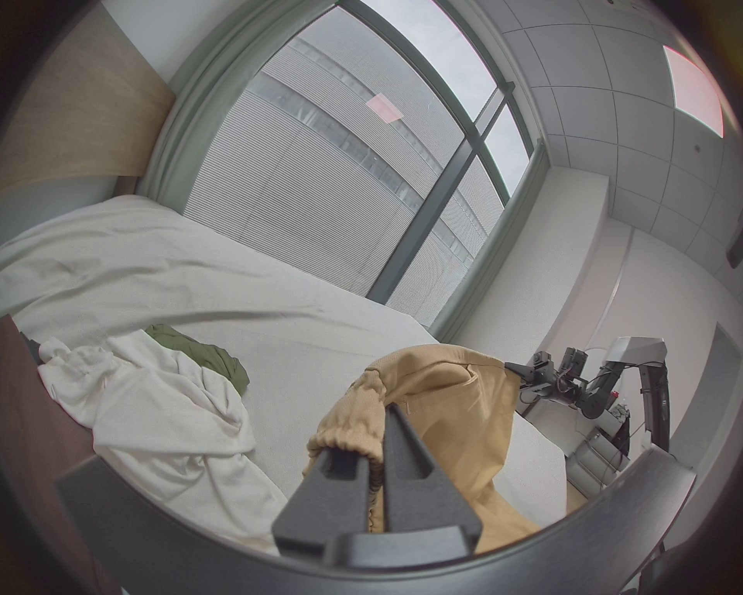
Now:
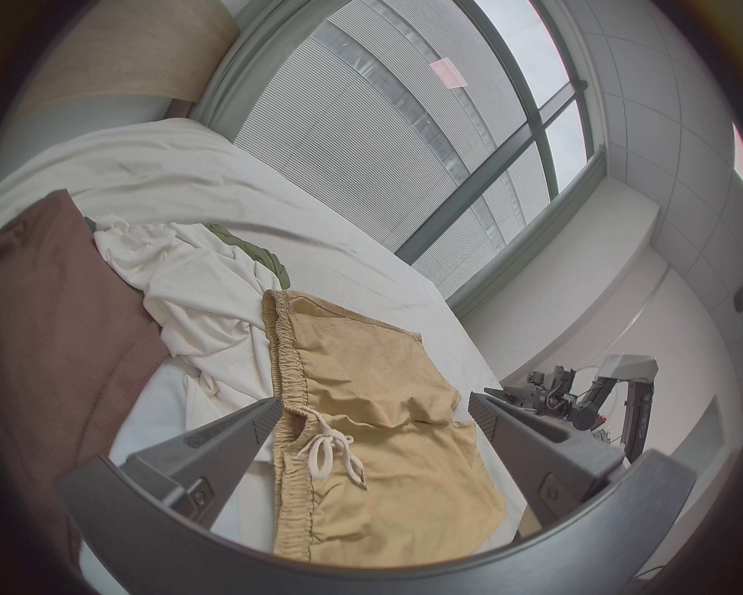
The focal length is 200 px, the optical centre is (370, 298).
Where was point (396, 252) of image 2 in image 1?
[367, 294]
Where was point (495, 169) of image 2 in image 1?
[446, 189]
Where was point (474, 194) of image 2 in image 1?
[432, 217]
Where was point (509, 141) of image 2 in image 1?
[453, 160]
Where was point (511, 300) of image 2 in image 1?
[493, 309]
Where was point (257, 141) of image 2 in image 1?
[209, 209]
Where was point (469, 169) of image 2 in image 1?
[421, 194]
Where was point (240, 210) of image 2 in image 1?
[187, 298]
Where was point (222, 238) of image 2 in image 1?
[166, 343]
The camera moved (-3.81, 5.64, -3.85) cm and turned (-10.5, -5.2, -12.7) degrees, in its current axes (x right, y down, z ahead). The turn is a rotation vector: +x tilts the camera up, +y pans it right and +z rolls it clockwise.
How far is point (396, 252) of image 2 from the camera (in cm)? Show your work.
Same point in image 1: (367, 294)
Lens distortion: small
With the camera's turn undone = (367, 294) rotated by (10.5, 5.2, 12.7) degrees = (390, 258)
Shift in x = 390 − 396 = -6 px, too small to triangulate
Depth ≈ 156.6 cm
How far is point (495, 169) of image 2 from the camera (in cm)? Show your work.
Same point in image 1: (446, 189)
Lens distortion: too large to triangulate
Depth ≈ 114.6 cm
